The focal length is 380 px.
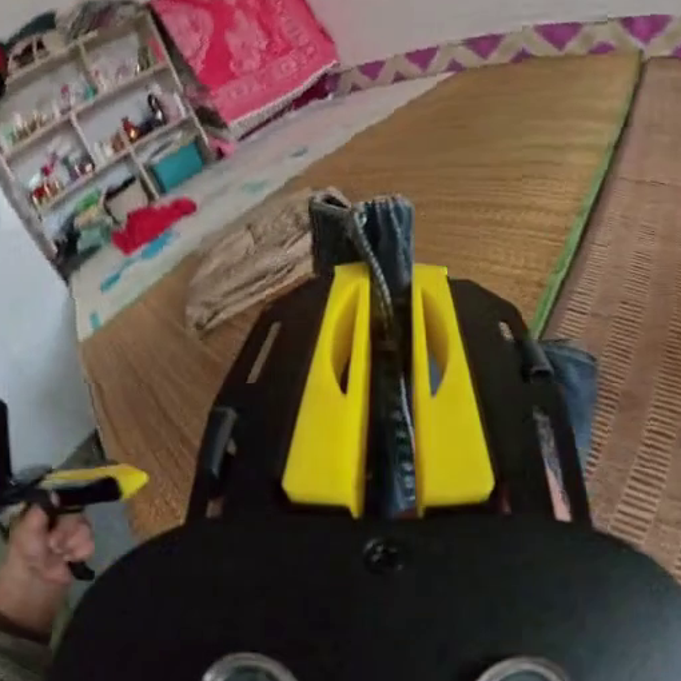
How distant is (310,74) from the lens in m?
2.532

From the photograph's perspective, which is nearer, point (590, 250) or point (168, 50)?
point (590, 250)

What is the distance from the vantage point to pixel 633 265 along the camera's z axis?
489 mm

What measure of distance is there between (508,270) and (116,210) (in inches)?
118.12

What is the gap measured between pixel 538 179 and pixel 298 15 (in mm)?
2847

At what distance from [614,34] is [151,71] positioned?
10.349 feet

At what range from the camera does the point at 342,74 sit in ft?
8.742

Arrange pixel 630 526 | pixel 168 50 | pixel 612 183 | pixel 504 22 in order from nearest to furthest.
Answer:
1. pixel 630 526
2. pixel 612 183
3. pixel 504 22
4. pixel 168 50

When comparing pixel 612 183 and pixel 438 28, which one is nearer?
pixel 612 183

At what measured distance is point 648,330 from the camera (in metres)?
0.415

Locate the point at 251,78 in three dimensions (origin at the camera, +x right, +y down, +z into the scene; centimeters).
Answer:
(-74.0, -190.7, 238.7)

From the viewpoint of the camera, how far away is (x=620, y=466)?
346 millimetres

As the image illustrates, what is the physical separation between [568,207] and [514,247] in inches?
6.63

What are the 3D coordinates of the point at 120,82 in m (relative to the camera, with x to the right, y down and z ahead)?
(-1.794, -1.858, 2.257)

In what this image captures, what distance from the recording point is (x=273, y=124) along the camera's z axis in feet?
8.654

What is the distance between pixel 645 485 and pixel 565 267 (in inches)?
14.71

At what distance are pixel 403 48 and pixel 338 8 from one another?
2.259 feet

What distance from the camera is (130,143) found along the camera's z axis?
249.0cm

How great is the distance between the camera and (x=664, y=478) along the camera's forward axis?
30.8cm

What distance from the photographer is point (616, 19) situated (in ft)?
3.599

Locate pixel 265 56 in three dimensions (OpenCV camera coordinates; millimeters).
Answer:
(-661, -2104, 2365)

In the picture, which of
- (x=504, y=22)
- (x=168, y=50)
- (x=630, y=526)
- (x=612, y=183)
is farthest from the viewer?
(x=168, y=50)

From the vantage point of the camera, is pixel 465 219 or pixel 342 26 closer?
pixel 465 219
